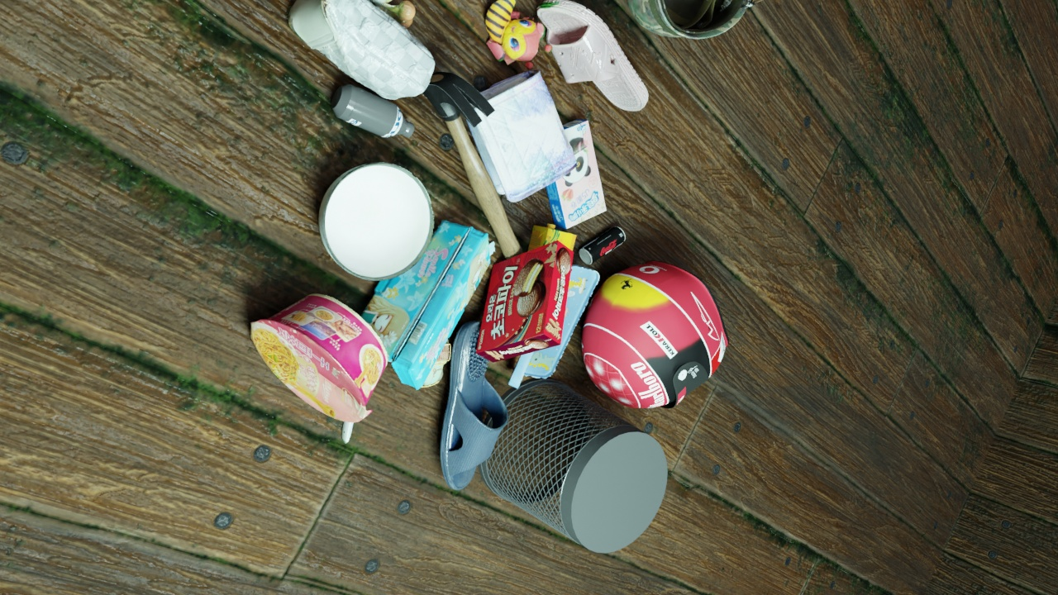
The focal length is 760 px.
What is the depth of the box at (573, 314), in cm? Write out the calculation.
Edge pixels: (587, 268), (516, 388)
Real size ≈ 21.9 cm
Apparent size = √((587 − 516)² + (388 − 268)²) = 139 px
Distance from the camera = focal length × real size ÷ apparent size = 760 × 21.9 ÷ 139 = 119.7 cm
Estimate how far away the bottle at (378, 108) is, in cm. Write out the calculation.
Edge pixels: (333, 95), (413, 132)
Real size ≈ 11.5 cm
Apparent size = √((413 − 333)² + (132 − 95)²) = 88 px
Distance from the camera = focal length × real size ÷ apparent size = 760 × 11.5 ÷ 88 = 99.3 cm
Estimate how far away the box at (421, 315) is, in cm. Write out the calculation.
Edge pixels: (471, 227), (400, 382)
Real size ≈ 23.9 cm
Apparent size = √((471 − 400)² + (382 − 227)²) = 170 px
Distance from the camera = focal length × real size ÷ apparent size = 760 × 23.9 ÷ 170 = 106.8 cm
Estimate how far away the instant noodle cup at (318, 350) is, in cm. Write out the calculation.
Edge pixels: (254, 321), (365, 417)
Real size ≈ 18.7 cm
Apparent size = √((365 − 254)² + (417 − 321)²) = 147 px
Distance from the camera = focal length × real size ÷ apparent size = 760 × 18.7 ÷ 147 = 96.7 cm
